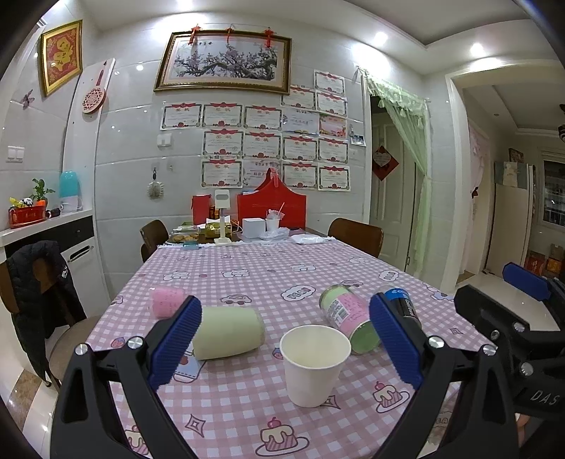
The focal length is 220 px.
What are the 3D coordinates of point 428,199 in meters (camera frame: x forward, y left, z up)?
(1.910, -1.521, 0.390)

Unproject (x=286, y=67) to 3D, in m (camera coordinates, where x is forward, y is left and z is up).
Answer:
(1.256, -0.015, 1.242)

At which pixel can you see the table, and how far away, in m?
(247, 282), 0.546 m

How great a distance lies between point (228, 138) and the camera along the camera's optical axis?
50.71 inches

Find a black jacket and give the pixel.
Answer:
[39,293]

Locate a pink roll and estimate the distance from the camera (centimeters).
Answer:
(166,300), 34.1 centimeters

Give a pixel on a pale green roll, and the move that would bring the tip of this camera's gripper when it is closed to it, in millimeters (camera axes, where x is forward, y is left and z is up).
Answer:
[230, 332], offset (129, 71, -91)

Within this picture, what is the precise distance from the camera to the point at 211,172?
1.30 m

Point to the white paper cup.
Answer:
[314,364]

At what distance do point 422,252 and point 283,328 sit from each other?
87.92 inches

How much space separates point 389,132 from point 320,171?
52.29 inches

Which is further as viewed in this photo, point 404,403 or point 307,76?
point 307,76

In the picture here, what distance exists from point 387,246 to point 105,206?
2758 millimetres

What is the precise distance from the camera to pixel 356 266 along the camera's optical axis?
683 millimetres

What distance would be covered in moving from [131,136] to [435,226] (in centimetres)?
281.6

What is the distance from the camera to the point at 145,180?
117.5cm

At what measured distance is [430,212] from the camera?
1959 mm

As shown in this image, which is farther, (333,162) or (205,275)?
(333,162)

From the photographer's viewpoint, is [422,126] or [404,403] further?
[422,126]

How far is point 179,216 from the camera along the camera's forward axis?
4.255ft

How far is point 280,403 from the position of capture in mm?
204

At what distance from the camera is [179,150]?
1.21 meters
